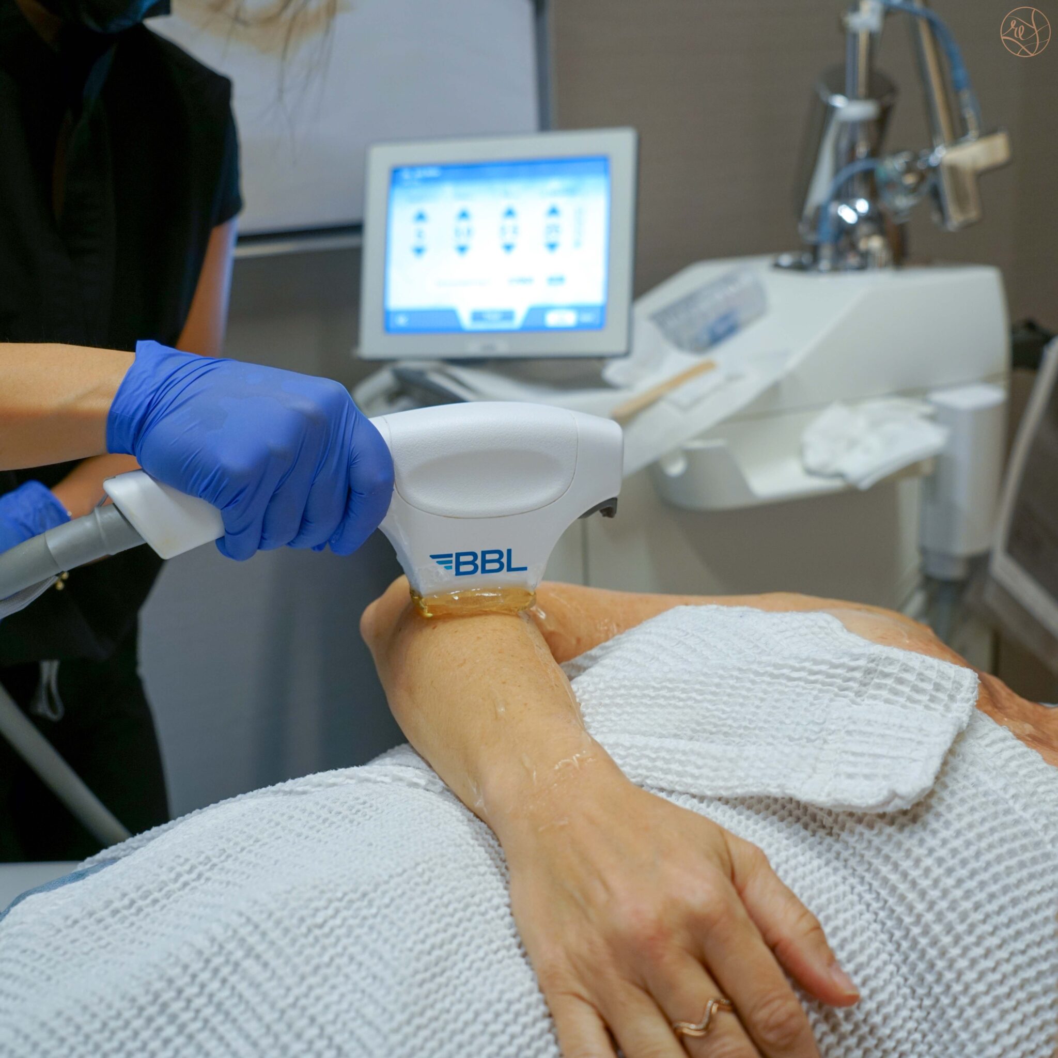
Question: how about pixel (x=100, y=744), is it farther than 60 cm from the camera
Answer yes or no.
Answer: Yes

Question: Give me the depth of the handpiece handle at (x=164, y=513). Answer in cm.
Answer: ~70.4 cm

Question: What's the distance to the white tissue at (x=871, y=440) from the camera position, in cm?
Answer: ~116.6 cm

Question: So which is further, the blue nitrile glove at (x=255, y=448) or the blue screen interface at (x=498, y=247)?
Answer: The blue screen interface

